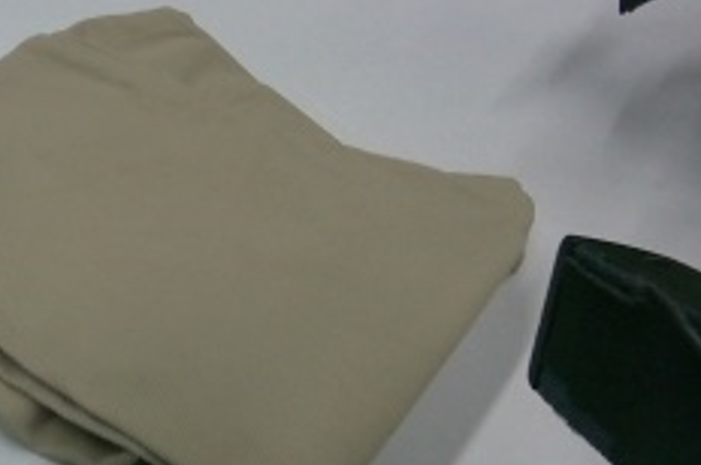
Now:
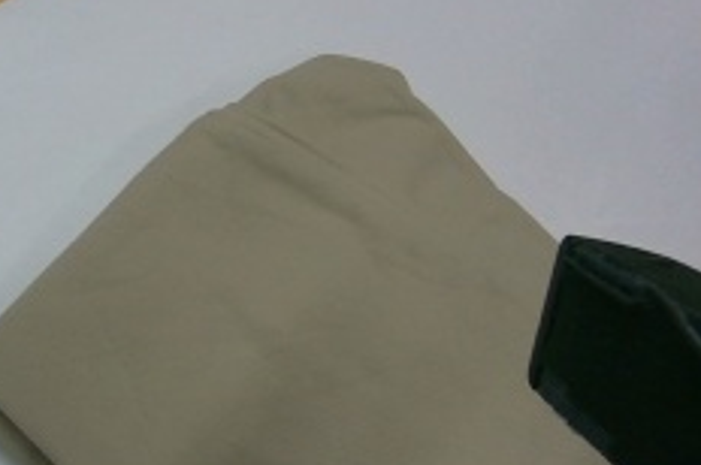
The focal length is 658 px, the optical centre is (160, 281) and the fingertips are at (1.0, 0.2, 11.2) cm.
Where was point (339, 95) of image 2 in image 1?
[137, 25]
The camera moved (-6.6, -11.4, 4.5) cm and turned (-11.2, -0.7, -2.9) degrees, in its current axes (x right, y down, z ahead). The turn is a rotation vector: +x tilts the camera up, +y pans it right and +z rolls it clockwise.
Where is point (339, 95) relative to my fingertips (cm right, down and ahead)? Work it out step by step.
Same point in image 1: (137, 25)
Lens distortion: small
Corrected for the turn = (137, 25) rotated by (11.2, 0.7, 2.9) degrees = (161, -138)
Disparity in y = -138 - 95 = -233 px
Pixels from centre = -138 - 281 = -419 px
Depth = (focal length · move down - pixels from centre · move ahead) / disparity = (658 · (-11.4) - (-419) · 4.5) / (-233) = (-7501.2 - (-1885.5)) / (-233) = -5615.7 / (-233) = 24.1 cm
Right of the camera = (x - centre x) · depth / focal length = (339 - 160) · 24.1 / 658 = 6.6 cm
Down from the camera = (y - centre y) · depth / focal length = (95 - 281) · 24.1 / 658 = -6.8 cm
Offset = (right, down, depth) - fingertips = (6.6, -6.8, 24.1) - (1.0, 0.2, 11.2) = (5.6, -7.0, 12.9) cm
Between the fingers? no
